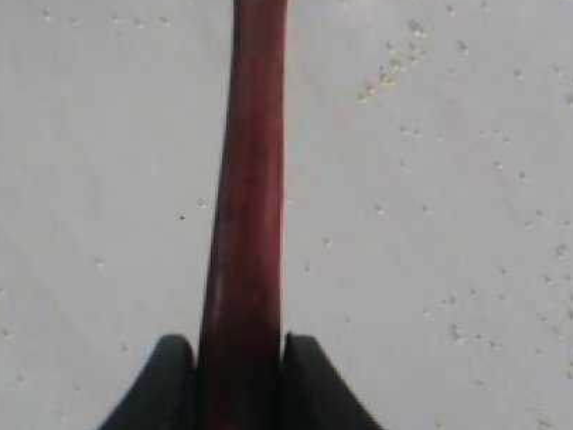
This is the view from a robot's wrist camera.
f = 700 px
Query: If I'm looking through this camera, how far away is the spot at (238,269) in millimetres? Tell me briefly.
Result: Depth: 107 mm.
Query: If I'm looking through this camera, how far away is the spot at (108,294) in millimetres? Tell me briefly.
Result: Depth: 261 mm.
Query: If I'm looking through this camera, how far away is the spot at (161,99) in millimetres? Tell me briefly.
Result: Depth: 241 mm.
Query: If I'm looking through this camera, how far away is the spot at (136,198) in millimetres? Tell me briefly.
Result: Depth: 251 mm.
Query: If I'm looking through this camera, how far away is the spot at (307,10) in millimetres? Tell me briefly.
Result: Depth: 232 mm.
